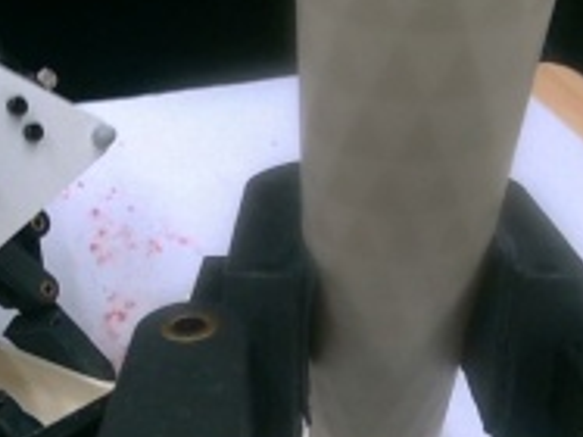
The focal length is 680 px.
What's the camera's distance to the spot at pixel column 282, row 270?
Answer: approximately 77 mm
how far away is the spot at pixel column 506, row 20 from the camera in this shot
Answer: approximately 60 mm
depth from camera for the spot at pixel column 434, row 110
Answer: approximately 65 mm
